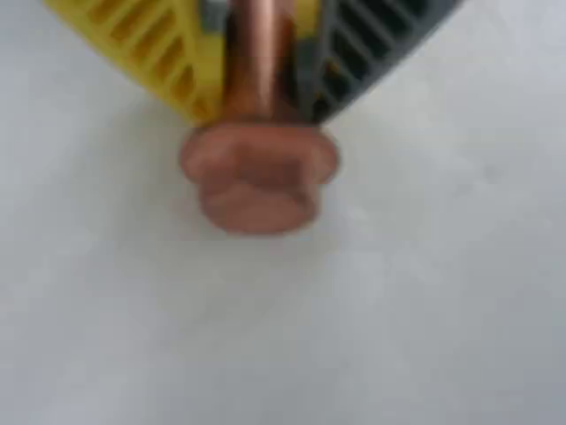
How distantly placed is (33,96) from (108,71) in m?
0.03

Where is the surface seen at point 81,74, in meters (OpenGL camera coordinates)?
(-0.055, 0.038, -0.115)

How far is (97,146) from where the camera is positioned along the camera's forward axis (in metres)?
0.12

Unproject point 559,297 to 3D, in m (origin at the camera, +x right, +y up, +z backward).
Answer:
(0.082, -0.026, -0.116)

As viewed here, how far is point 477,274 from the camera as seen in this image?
4.62 inches

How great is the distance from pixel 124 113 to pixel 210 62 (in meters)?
0.05

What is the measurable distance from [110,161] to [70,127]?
0.050ft

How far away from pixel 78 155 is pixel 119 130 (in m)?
0.02

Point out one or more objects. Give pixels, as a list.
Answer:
- copper-coloured bolt [258, 177]

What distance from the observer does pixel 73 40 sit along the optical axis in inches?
4.45

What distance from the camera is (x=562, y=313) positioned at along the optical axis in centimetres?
11.7

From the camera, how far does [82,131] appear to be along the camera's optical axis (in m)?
0.12

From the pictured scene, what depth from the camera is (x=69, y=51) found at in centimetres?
11.4

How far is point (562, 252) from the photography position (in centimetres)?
11.2

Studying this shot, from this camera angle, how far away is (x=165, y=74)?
82 millimetres
